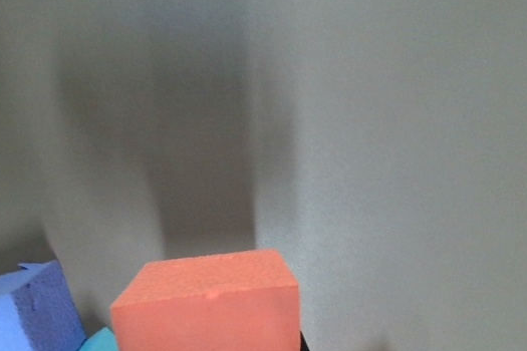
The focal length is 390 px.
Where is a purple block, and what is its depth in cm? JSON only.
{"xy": [4, 335], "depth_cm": 21.0}
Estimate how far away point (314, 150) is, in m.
0.25
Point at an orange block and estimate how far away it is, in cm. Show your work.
Pixel: (207, 325)
Edge pixels: (119, 350), (299, 345)
Span in pixels = √((299 − 119)² + (350 − 345)²) = 180 px
Real span ≈ 5.7 cm
Distance from the camera = focal length × real span / span in pixels = 390 × 5.7 / 180 = 12.3 cm
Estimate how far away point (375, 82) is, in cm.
24.6
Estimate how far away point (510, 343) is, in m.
0.28
